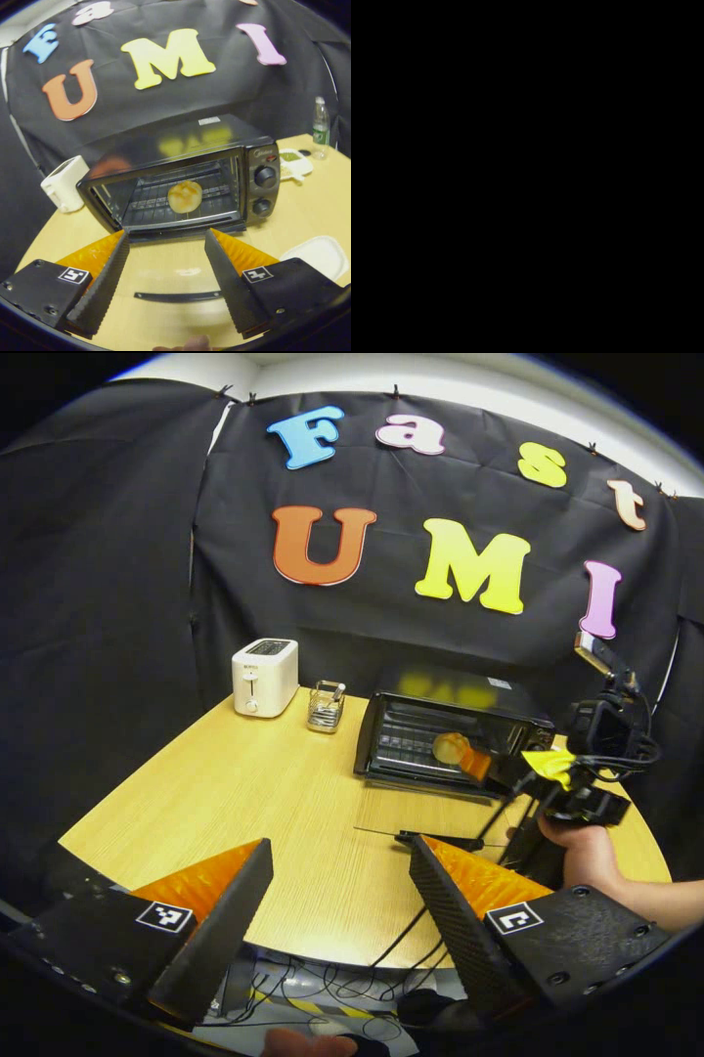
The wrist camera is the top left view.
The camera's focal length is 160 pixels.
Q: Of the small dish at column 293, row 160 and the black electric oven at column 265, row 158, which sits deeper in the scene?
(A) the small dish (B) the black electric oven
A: A
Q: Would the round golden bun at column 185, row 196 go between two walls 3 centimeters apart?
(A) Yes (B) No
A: B
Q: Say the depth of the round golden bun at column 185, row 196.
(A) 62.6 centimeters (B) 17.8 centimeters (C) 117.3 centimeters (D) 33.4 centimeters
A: D
